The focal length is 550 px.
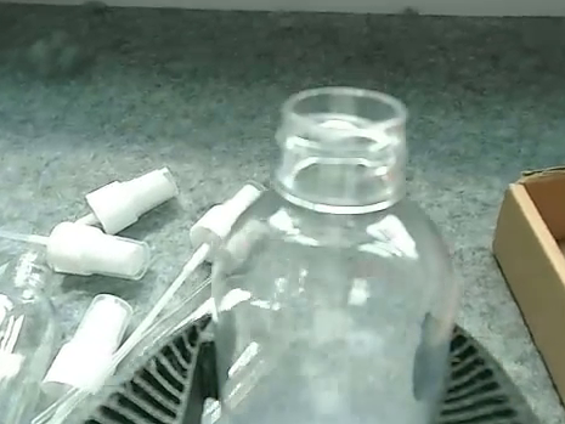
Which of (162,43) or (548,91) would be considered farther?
(162,43)

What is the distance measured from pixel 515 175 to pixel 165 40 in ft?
0.855

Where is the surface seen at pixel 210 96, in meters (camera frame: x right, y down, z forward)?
(-0.046, -0.074, 0.352)

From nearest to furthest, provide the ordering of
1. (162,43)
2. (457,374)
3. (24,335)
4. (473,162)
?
(457,374)
(24,335)
(473,162)
(162,43)

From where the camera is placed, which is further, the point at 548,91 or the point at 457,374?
the point at 548,91

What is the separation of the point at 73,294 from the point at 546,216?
0.701 feet

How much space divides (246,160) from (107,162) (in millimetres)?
80

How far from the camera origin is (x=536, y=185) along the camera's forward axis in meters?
0.225

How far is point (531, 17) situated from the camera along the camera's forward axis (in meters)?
0.385

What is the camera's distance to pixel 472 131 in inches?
12.21

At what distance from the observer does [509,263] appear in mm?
232

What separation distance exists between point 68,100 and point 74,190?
8.9 cm

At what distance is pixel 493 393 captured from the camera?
9.5 centimetres

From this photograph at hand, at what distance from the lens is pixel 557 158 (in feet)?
0.952

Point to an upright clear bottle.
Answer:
(340, 282)

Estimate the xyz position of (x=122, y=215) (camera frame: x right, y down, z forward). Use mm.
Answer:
(-78, 2, 267)

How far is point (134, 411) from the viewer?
3.72 inches

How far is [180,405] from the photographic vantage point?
0.318ft
